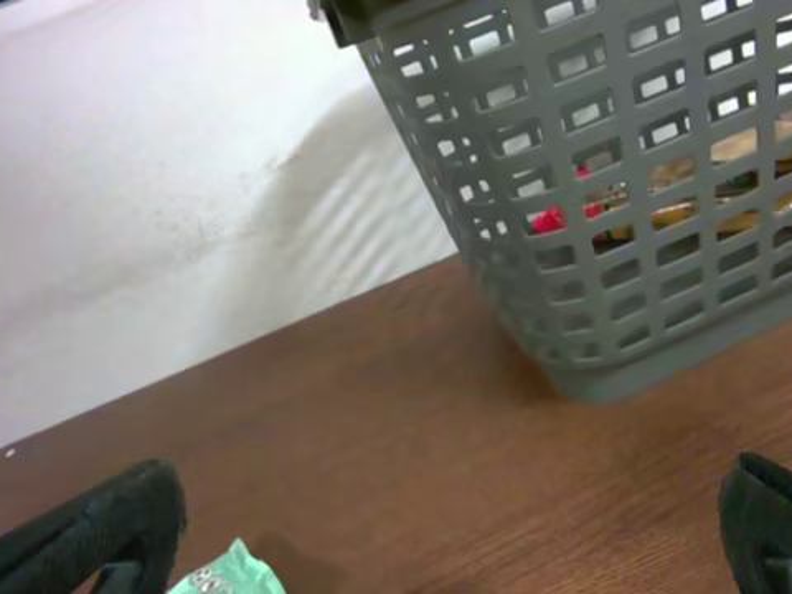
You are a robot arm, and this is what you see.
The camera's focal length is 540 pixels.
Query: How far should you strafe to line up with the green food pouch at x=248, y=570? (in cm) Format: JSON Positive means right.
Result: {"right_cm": -12.5}
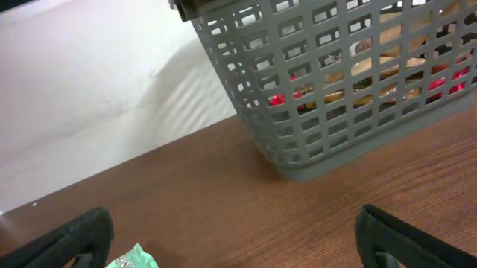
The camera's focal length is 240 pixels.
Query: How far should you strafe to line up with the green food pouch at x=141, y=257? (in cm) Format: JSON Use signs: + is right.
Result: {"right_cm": -12.2}
